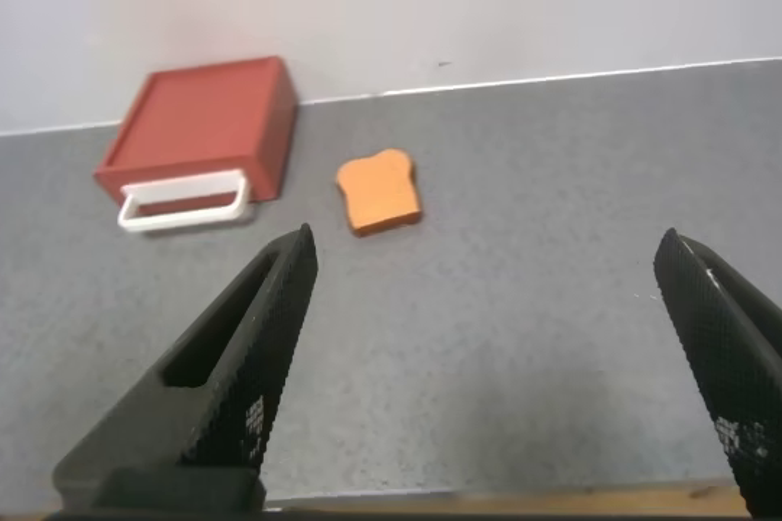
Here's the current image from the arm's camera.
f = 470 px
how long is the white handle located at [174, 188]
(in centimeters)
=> 15.5
